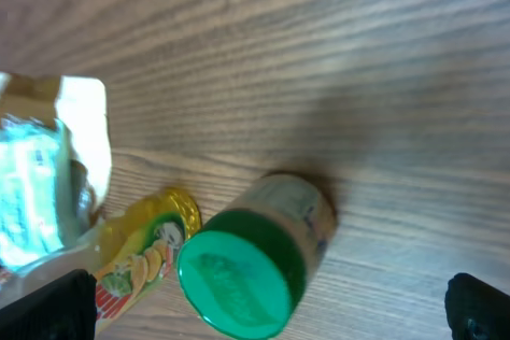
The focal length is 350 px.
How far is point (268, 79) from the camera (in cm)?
22.1
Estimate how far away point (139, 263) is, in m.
0.226
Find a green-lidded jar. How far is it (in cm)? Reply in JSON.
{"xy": [251, 258], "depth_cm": 16.4}
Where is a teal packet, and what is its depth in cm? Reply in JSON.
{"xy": [18, 158], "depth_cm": 28.6}
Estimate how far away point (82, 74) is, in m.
0.285
